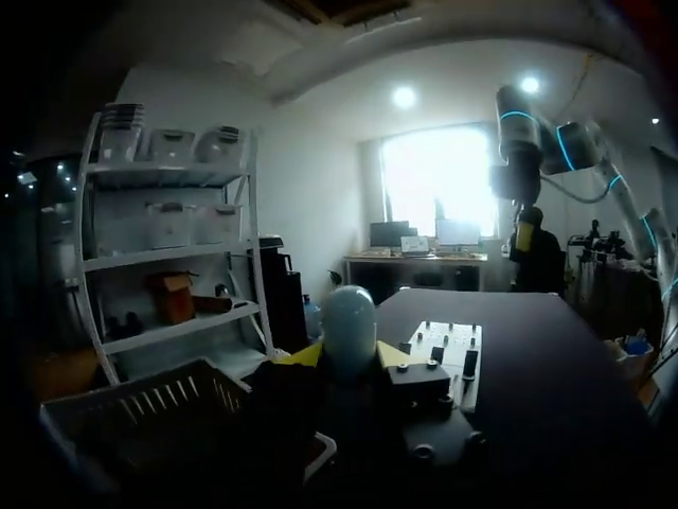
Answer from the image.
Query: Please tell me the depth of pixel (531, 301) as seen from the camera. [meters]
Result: 0.560 meters
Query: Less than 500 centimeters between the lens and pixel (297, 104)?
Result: Yes
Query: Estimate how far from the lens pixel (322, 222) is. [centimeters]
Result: 258.2 centimeters
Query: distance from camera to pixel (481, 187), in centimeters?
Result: 241.6 centimeters
